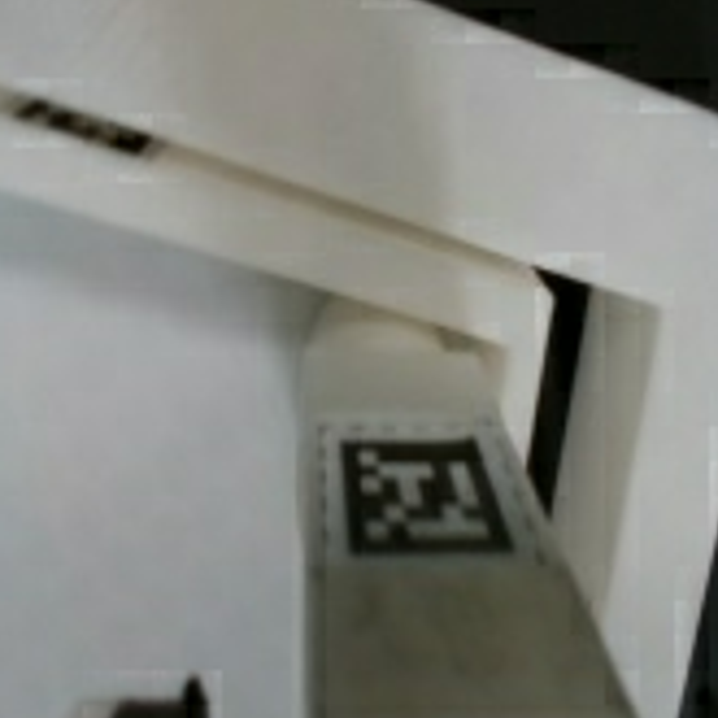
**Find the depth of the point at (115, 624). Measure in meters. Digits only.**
0.151

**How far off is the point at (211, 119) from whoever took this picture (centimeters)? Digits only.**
10.9

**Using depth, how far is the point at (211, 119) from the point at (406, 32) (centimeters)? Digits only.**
3.2

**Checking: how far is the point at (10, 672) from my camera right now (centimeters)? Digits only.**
15.1

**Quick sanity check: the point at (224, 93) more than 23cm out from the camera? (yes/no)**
no

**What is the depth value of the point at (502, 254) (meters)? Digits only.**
0.116

